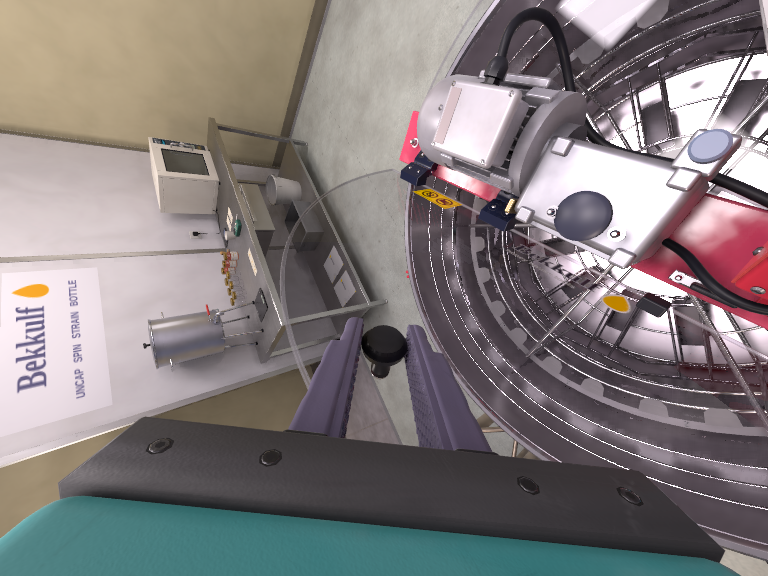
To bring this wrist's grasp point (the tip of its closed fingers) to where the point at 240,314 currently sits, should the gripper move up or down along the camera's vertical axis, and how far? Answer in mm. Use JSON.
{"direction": "down", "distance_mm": 183}

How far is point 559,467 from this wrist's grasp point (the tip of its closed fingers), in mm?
141

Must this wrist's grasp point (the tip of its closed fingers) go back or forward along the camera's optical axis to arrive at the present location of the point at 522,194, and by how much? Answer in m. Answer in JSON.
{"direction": "forward", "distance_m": 0.120}

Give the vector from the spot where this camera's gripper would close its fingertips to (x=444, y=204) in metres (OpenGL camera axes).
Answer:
(0.098, 0.171, -0.257)

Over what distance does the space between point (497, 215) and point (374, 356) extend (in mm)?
321

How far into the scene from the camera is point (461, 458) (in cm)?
7.0

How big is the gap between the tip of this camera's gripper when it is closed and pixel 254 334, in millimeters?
2286

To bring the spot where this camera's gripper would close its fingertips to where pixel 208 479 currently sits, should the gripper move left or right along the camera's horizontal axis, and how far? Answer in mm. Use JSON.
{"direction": "left", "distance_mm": 35}

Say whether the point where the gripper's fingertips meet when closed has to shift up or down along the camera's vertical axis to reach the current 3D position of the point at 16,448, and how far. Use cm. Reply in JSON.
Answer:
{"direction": "down", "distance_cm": 77.2}

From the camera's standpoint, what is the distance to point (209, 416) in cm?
272.3

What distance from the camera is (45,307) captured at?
177.2 centimetres

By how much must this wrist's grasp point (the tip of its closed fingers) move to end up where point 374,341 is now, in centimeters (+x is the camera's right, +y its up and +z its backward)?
(-0.6, 0.1, 2.4)

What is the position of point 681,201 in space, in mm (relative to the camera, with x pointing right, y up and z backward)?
(243, 71, -233)

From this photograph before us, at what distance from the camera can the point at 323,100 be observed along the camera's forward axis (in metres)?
2.660

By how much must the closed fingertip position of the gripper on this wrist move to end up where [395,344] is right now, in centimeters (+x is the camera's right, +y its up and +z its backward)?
(0.7, -0.1, 2.4)

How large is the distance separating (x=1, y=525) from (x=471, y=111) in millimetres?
3512

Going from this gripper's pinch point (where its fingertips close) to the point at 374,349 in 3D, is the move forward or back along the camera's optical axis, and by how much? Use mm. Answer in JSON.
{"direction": "back", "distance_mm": 28}

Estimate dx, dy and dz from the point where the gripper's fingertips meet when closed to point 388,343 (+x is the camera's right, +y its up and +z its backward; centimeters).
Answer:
(0.3, 0.0, 2.5)

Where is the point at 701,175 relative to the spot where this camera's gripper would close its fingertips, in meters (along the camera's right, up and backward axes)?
(0.244, 0.122, -0.013)

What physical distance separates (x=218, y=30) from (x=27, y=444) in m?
3.015
